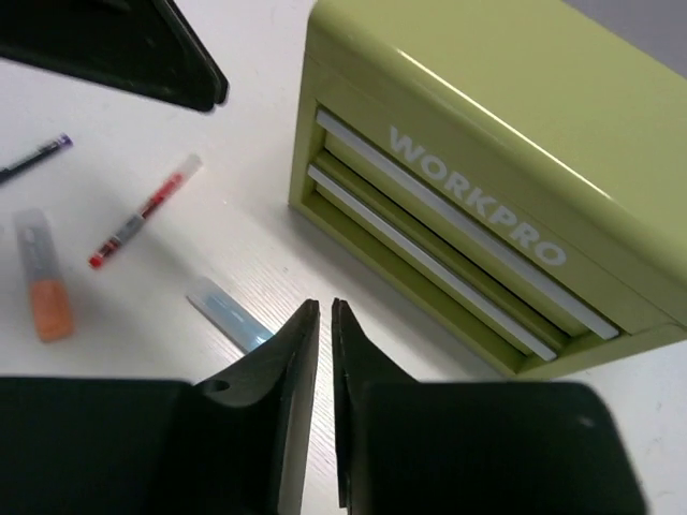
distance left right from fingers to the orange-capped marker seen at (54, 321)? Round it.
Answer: Roughly 22 cm left for the orange-capped marker seen at (54, 321).
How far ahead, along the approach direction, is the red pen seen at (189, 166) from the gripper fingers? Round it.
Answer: 25 cm more.
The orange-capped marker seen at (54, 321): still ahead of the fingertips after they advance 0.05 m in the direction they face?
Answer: yes
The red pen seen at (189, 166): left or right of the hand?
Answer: Looks like left.
